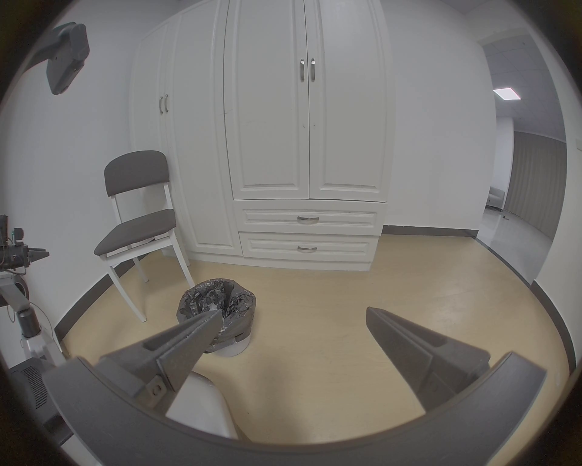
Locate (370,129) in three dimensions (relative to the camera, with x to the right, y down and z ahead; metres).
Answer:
(0.350, -0.459, 0.572)

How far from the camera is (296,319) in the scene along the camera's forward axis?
656mm

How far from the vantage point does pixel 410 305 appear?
652 millimetres

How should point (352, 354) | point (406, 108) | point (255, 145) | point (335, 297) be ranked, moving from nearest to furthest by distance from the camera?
point (352, 354) → point (255, 145) → point (335, 297) → point (406, 108)

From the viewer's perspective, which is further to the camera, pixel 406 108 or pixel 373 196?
pixel 406 108

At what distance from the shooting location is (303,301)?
0.749 metres

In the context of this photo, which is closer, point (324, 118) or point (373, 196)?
point (324, 118)

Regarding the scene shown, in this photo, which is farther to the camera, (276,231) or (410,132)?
(410,132)

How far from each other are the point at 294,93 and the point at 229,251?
0.936 metres

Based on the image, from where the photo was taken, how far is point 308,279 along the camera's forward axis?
890 millimetres

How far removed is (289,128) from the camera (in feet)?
2.036

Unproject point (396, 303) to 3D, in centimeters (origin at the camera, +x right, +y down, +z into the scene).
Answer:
(54.4, 36.2, 68.1)

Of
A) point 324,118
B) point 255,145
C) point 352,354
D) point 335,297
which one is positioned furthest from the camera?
point 335,297

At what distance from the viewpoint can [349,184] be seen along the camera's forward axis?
701mm

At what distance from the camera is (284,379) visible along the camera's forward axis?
0.424 metres

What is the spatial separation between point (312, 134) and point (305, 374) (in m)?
0.948

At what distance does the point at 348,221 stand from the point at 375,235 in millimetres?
180

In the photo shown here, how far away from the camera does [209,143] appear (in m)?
0.677

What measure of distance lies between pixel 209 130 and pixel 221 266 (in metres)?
0.824

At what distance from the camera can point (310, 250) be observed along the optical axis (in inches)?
35.06

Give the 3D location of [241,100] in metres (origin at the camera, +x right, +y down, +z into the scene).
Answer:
(-0.227, -0.612, 0.572)

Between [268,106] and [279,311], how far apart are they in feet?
3.089

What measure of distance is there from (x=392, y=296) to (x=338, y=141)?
823 mm
